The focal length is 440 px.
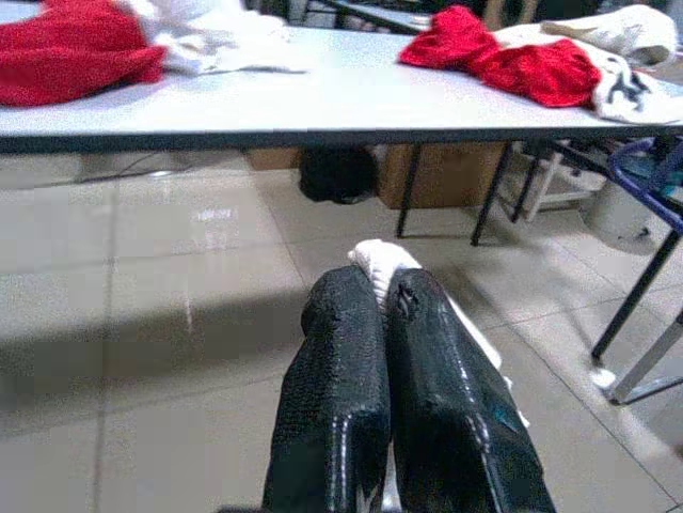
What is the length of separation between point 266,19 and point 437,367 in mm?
690

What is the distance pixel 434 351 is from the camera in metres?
0.065

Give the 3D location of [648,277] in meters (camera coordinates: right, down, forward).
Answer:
(0.710, 0.051, 1.013)

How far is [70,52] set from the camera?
1.410ft

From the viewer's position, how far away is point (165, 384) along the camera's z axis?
0.913 meters

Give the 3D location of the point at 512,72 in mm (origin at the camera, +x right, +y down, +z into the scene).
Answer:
(297, -326, 769)

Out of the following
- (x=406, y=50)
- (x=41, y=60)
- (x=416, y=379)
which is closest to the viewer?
(x=416, y=379)

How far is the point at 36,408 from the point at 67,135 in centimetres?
71.2

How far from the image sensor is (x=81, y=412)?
2.795ft

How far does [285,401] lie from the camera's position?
6.5cm

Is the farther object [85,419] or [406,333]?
[85,419]

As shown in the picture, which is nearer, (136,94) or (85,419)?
(136,94)

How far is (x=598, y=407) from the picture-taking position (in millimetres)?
1005

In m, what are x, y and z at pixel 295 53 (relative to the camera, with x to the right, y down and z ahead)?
(-0.086, -0.344, 0.741)

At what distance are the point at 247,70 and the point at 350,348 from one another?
635 mm

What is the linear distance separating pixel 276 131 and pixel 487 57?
52.1 centimetres

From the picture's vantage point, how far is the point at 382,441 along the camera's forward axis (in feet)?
0.195

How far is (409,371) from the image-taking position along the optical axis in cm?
6.4

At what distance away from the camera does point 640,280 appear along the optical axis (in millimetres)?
1031

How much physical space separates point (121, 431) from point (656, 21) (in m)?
1.297

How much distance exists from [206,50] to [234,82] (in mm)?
49

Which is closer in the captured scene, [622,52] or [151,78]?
[151,78]

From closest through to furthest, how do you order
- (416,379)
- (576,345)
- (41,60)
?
(416,379), (41,60), (576,345)
